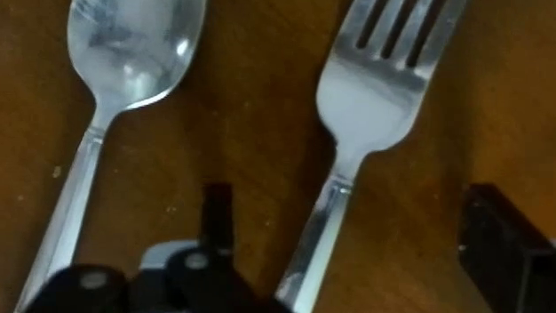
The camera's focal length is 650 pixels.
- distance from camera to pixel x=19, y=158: 170 millimetres.
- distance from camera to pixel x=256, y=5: 172 millimetres.
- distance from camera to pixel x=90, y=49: 160 millimetres.
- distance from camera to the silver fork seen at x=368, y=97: 172 millimetres.
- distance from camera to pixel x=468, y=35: 176 millimetres.
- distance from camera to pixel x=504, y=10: 177 millimetres.
